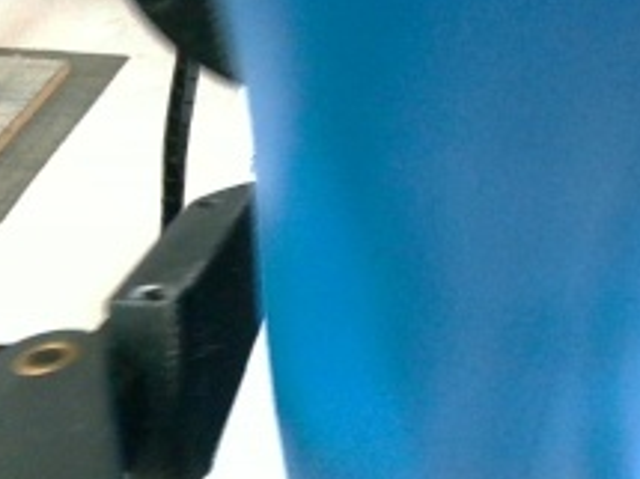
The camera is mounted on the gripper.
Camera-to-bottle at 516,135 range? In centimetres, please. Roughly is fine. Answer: Around 6 centimeters
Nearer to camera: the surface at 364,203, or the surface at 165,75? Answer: The surface at 364,203
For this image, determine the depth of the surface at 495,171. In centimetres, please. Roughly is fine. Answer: Around 6 centimeters
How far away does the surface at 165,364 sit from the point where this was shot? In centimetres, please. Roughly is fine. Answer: Around 7 centimeters
